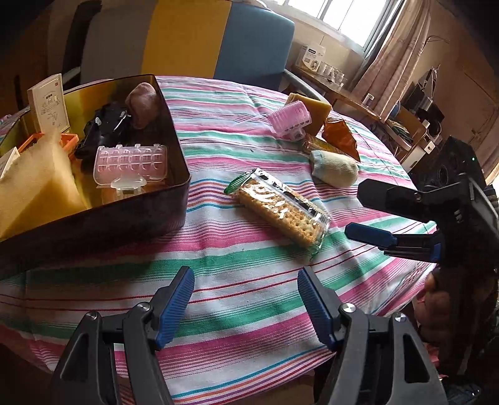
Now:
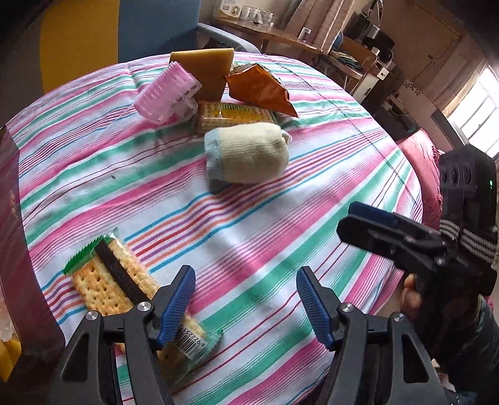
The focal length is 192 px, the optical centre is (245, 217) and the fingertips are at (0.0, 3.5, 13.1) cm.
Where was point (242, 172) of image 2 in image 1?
[333, 175]
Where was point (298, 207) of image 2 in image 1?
[357, 208]
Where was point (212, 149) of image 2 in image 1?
[319, 158]
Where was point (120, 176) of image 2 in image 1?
[256, 152]
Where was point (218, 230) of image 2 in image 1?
[317, 200]
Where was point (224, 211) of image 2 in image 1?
[319, 193]
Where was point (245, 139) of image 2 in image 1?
[338, 159]
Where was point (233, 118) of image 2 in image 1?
[326, 149]
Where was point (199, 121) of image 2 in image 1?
[306, 144]
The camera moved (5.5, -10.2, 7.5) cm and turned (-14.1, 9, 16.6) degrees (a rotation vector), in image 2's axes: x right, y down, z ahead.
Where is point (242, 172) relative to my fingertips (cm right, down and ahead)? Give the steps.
Same point in image 1: (333, 175)
Lens distortion: too large to triangulate
Estimated depth ≈ 14.6 cm
Right of the camera = (x − centre x) × depth / focal length = (242 − 245) × 14.6 / 192 = -0.2 cm
Down from the camera = (y − centre y) × depth / focal length = (172 − 217) × 14.6 / 192 = -3.4 cm
Offset = (right, down, depth) − fingertips = (-0.2, -3.4, 14.6) − (0.0, 3.5, 13.1) = (-0.2, -6.9, 1.5) cm
Would the fingertips close on that exact spot? no
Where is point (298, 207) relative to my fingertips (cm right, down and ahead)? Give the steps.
Same point in image 1: (357, 208)
Lens distortion: too large to triangulate
Estimated depth ≈ 17.0 cm
Right of the camera = (x − centre x) × depth / focal length = (298 − 245) × 17.0 / 192 = 4.7 cm
Down from the camera = (y − centre y) × depth / focal length = (207 − 217) × 17.0 / 192 = -0.9 cm
Offset = (right, down, depth) − fingertips = (4.7, -0.9, 17.0) − (0.0, 3.5, 13.1) = (4.7, -4.4, 3.9) cm
Would the fingertips close on that exact spot? no
